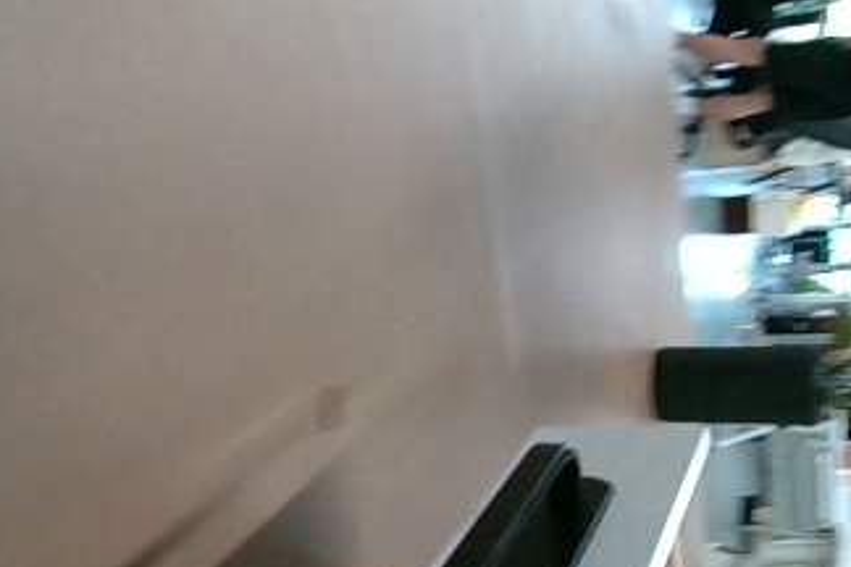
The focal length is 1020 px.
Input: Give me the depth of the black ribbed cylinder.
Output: approximately 118.7 cm
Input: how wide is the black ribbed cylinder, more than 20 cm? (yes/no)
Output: no
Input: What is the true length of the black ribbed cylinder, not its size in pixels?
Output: approximately 18.5 cm
